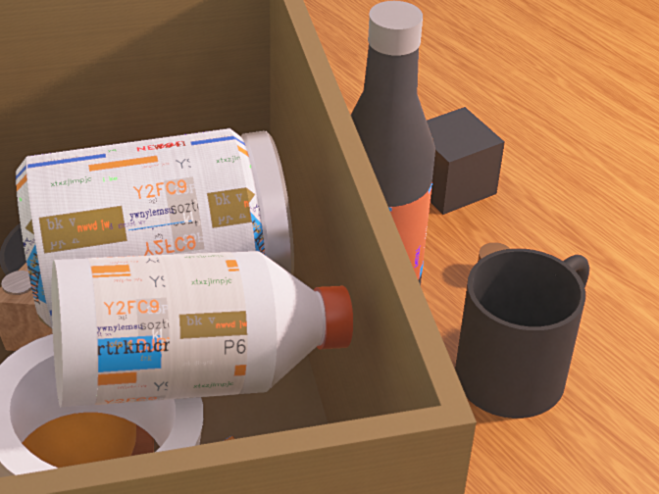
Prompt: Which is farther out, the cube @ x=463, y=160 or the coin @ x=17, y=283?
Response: The cube

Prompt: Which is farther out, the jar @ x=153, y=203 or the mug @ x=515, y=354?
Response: The mug

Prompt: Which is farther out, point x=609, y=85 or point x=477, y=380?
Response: Point x=609, y=85

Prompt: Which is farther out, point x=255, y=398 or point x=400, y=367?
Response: Point x=255, y=398

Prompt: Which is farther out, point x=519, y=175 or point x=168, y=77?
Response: Point x=519, y=175

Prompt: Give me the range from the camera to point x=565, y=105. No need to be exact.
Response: About 104 centimeters

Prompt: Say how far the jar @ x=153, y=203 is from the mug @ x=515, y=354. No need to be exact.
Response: About 26 centimeters

